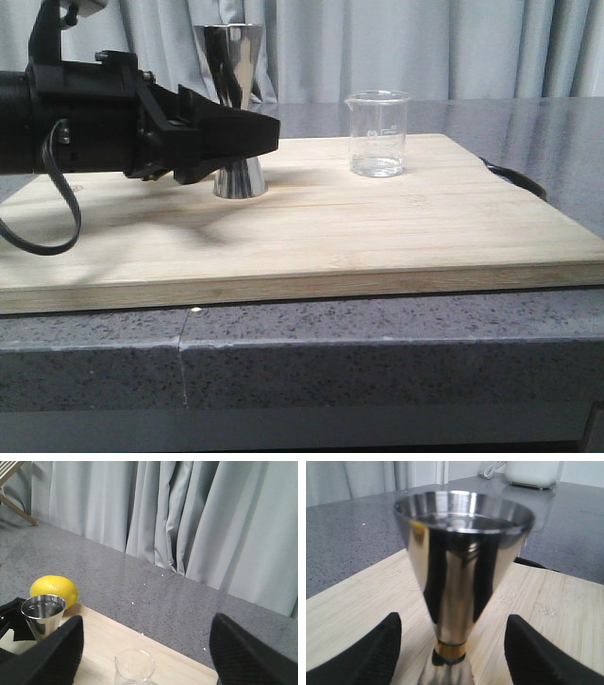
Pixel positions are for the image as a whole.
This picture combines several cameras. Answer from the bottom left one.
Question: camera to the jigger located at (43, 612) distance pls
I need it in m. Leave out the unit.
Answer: 0.275

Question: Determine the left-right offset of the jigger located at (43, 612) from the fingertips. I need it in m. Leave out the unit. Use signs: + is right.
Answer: -0.127

